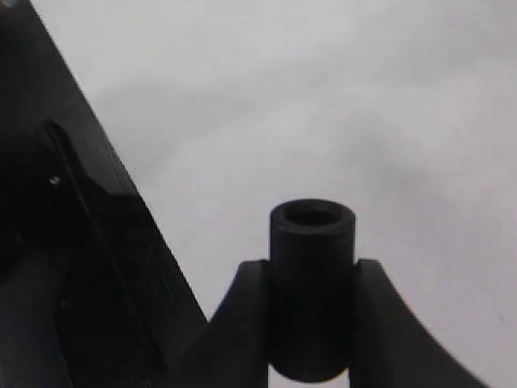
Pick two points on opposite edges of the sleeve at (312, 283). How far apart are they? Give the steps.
True span ~ 3.8 cm
Edges: (312, 198), (312, 383)
Span in the image = 383 - 198 = 185 px
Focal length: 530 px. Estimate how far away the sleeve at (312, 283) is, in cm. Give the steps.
Distance = focal length * true span / span in the image = 530 * 3.8 / 185 = 10.9 cm
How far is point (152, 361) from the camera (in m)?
0.391
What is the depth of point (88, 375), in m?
0.404
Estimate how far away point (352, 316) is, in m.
0.101
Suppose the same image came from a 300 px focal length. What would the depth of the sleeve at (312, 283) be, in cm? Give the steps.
Distance = focal length * true span / span in the image = 300 * 3.8 / 185 = 6.2 cm
